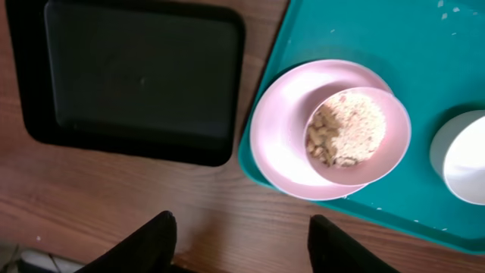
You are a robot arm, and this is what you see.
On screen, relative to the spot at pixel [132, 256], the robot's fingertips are higher.
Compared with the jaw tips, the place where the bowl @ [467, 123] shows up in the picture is higher.
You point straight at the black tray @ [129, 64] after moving 148 mm to the left and 17 mm up.
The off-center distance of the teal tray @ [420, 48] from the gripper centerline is 213 mm to the right.
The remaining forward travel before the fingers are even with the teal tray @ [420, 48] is 240 mm.
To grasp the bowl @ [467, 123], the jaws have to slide right.
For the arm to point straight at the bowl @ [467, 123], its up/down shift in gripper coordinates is 40 mm down.
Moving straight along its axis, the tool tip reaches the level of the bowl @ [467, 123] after 195 mm.
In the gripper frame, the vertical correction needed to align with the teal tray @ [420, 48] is 40 mm up.
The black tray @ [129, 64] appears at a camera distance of 318 mm.
